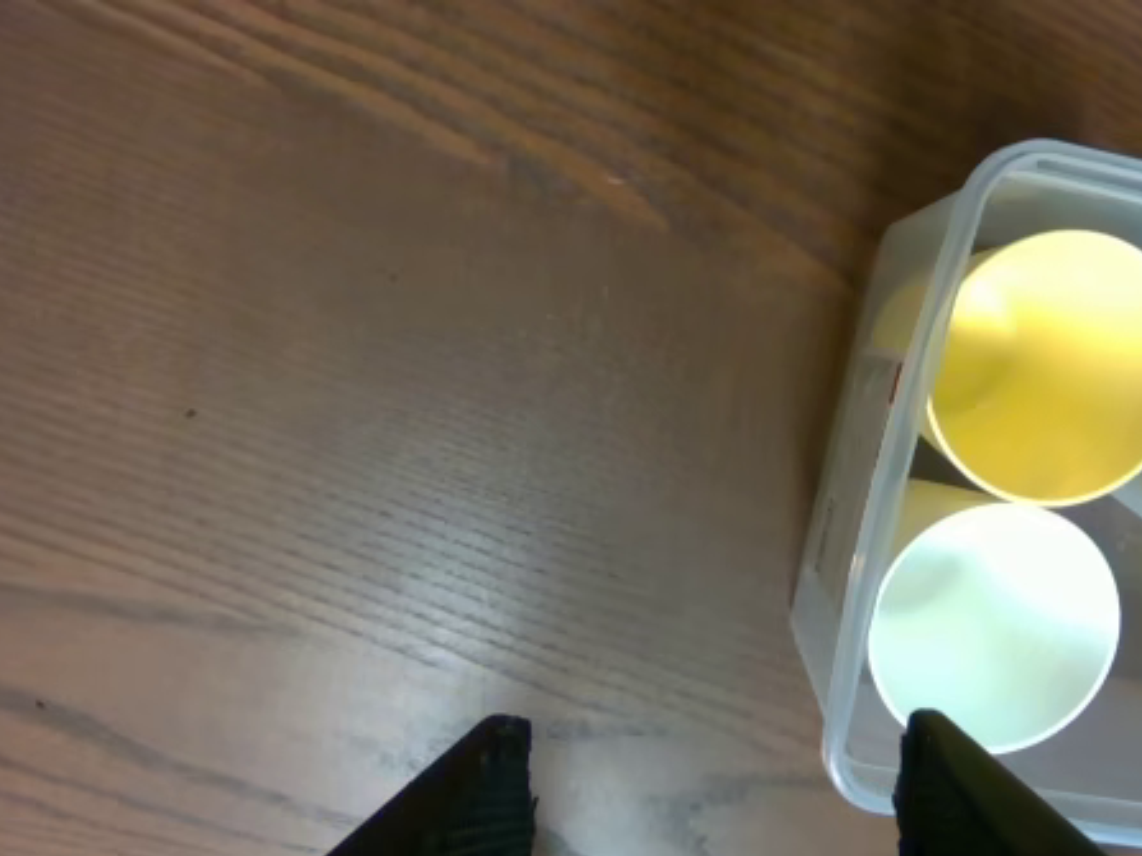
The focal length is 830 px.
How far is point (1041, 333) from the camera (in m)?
0.29
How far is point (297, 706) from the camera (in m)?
0.31
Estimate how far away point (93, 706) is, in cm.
30.0
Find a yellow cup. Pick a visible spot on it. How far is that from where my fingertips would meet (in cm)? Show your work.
Where the fingertips would meet: pixel (689, 755), depth ≈ 9.5 cm
Yellow cup: pixel (1066, 371), depth ≈ 27.3 cm
Forward = object depth − fingertip depth = 27.3 − 9.5 = 17.8 cm
Right of the fingertips ≈ 12.3 cm
Down from the fingertips ≈ -6.3 cm
Distance = √(forward² + right² + down²) = √(17.8² + 12.3² + (-6.3)²) = 22.5 cm
